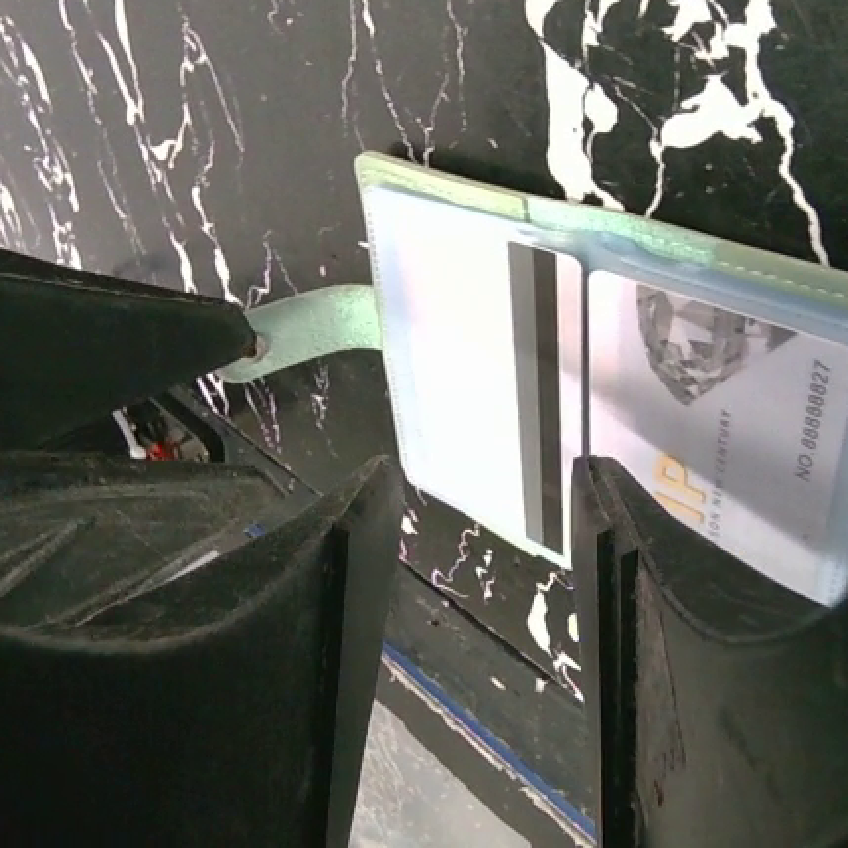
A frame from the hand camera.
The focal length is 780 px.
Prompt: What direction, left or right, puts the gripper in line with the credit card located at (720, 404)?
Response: right

